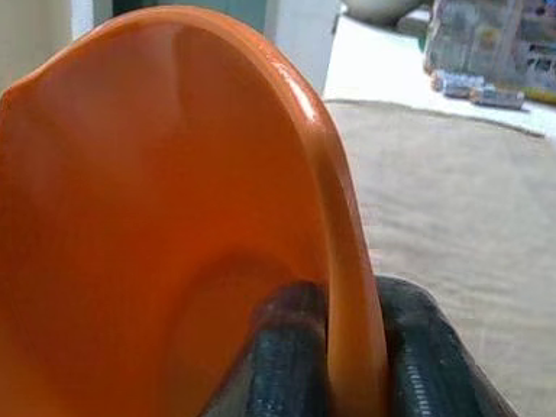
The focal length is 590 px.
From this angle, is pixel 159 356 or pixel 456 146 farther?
pixel 456 146

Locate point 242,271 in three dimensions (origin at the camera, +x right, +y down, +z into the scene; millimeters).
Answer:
(-9, 16, 144)

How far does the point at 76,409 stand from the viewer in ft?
0.582

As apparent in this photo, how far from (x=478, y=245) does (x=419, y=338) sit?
0.220 m

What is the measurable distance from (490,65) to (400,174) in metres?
0.261

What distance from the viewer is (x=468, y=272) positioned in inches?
9.86

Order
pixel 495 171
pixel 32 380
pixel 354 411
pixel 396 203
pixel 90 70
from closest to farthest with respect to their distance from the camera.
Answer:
1. pixel 354 411
2. pixel 90 70
3. pixel 32 380
4. pixel 396 203
5. pixel 495 171

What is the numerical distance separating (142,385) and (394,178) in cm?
19.9

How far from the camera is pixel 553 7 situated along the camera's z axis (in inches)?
19.68

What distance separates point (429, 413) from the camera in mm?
58

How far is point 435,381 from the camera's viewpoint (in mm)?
61

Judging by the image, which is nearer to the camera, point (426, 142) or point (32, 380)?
point (32, 380)

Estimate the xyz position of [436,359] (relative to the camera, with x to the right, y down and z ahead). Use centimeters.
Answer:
(1.7, 1.7, 6.4)

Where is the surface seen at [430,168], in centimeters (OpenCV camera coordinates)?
(9.0, -2.3, 35.0)

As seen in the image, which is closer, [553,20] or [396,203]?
[396,203]

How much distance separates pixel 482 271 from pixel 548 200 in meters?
0.108

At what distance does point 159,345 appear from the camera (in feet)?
0.559

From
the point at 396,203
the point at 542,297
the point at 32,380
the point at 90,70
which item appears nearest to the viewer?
the point at 90,70

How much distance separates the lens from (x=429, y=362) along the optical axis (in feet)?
0.209

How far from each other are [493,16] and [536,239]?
0.300 metres

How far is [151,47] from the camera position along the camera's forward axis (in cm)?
12.0

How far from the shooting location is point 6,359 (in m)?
0.185

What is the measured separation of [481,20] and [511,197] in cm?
25.4
